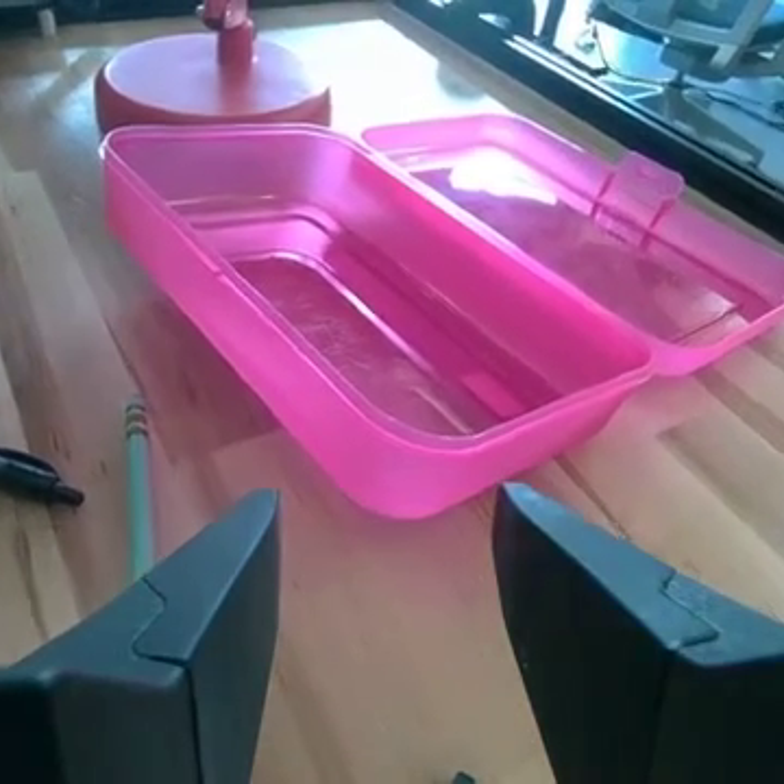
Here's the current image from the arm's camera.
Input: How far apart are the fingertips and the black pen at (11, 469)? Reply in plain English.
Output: The straight-line distance between the gripper tips and the black pen at (11, 469) is 6.6 in.
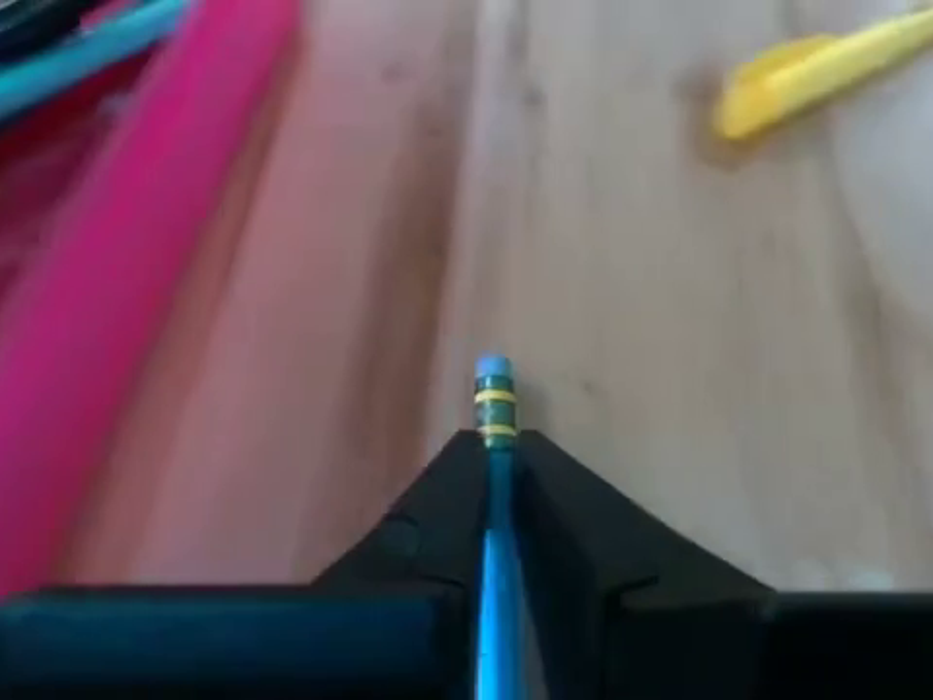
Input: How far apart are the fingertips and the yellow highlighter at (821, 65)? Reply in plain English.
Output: The straight-line distance between the gripper tips and the yellow highlighter at (821, 65) is 5.5 in.
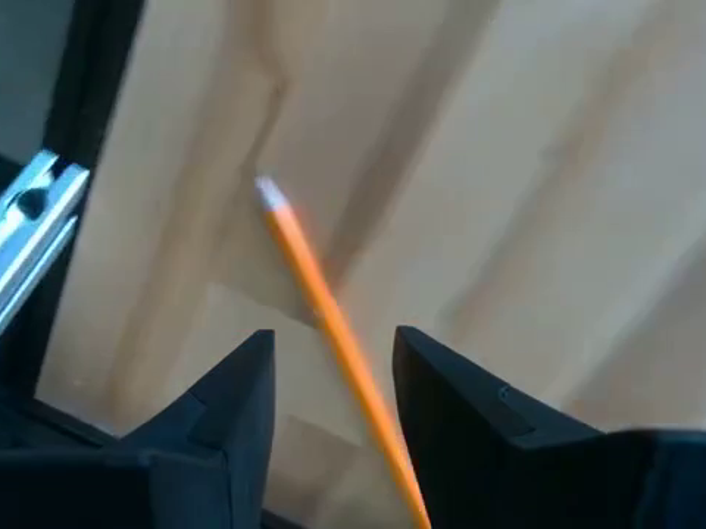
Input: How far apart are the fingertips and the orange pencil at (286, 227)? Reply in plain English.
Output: The straight-line distance between the gripper tips and the orange pencil at (286, 227) is 1.9 in.
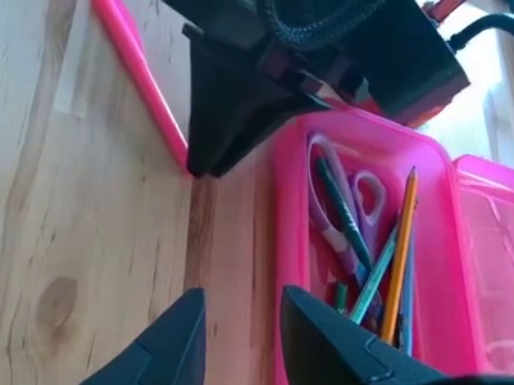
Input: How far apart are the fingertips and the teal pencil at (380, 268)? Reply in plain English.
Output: The straight-line distance between the gripper tips and the teal pencil at (380, 268) is 7.8 in.
